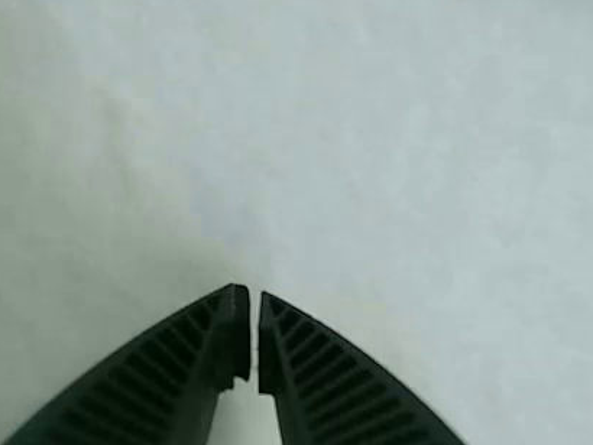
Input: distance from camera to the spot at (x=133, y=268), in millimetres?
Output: 141 mm
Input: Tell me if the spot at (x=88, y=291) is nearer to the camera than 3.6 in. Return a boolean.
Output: false
